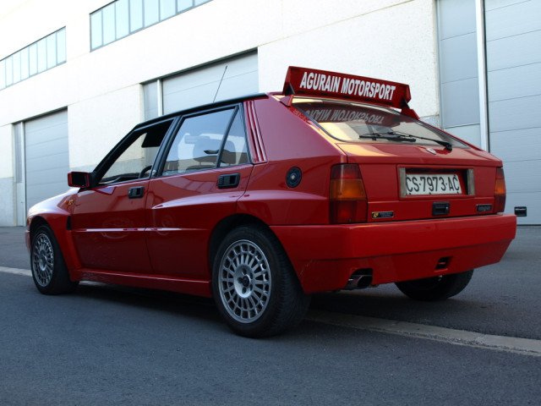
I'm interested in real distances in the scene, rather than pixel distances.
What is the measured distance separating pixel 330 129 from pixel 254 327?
4.23ft

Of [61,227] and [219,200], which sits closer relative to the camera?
[219,200]

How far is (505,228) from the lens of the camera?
152 inches

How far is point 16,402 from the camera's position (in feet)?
8.73

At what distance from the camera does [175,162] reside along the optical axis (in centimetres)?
436

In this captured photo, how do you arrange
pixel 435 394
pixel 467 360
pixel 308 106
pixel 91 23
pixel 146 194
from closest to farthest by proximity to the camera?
pixel 435 394 → pixel 467 360 → pixel 308 106 → pixel 146 194 → pixel 91 23

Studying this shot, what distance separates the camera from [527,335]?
346 centimetres

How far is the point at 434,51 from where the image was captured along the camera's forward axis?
13250 mm

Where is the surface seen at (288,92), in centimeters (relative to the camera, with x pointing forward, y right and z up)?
(386, 12, 74)

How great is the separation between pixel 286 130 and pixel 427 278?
184cm

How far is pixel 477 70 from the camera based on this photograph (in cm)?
1275

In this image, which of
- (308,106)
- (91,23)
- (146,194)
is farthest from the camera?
(91,23)

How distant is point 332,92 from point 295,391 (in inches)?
87.5

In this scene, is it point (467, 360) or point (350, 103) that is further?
point (350, 103)

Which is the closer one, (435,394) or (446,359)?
(435,394)

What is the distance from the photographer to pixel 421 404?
2.43 m

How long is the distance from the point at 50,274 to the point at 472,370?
13.6 feet

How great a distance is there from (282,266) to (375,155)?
2.74ft

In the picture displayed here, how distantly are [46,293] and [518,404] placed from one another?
15.0 feet

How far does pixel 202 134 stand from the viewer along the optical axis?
4.21 m

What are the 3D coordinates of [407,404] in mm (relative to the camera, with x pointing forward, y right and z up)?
(2439, 578, -848)

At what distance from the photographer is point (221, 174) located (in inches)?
152

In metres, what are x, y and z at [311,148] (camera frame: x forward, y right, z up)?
(3.34, 0.24, 0.31)
